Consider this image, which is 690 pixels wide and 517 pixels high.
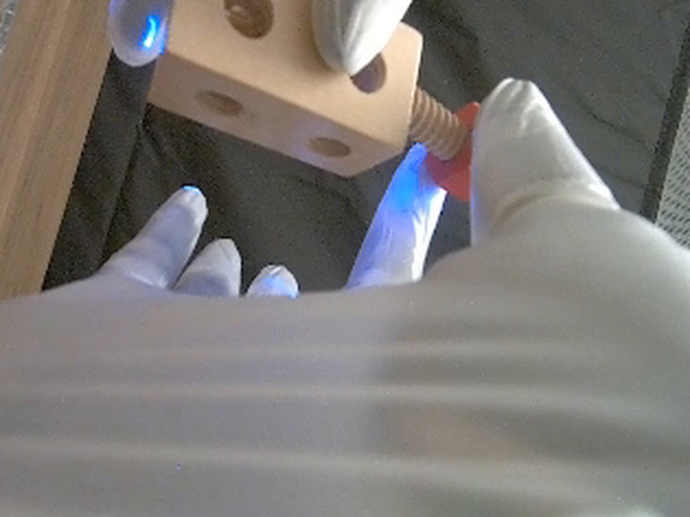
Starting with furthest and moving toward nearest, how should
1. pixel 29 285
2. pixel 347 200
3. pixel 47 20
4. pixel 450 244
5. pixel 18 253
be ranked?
pixel 450 244, pixel 347 200, pixel 29 285, pixel 18 253, pixel 47 20

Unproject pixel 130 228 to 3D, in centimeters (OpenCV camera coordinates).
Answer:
(-25.2, -3.2, 54.5)

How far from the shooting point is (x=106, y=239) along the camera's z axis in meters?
0.536

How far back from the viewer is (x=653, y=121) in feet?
2.694

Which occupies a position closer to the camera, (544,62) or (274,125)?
(274,125)

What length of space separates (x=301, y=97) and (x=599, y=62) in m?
0.814

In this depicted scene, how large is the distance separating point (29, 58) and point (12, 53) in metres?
0.028

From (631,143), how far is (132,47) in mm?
825

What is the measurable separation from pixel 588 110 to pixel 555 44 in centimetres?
10.4

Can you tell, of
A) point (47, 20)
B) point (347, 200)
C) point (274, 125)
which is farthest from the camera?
point (347, 200)

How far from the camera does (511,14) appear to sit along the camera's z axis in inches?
28.68

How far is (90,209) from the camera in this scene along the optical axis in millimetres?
530

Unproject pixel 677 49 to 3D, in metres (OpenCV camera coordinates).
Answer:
(0.528, -0.311, 0.838)

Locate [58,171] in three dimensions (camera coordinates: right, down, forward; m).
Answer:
(-0.285, -0.079, 0.455)

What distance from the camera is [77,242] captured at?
1.725ft

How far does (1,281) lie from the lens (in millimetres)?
386

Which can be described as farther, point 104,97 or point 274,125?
point 104,97

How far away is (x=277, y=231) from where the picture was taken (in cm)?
60.6

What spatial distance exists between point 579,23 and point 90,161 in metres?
0.719

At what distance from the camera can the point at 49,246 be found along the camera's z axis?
0.495 m

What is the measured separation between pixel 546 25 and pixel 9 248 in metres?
0.749

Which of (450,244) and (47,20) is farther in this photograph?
(450,244)

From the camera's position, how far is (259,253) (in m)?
0.598
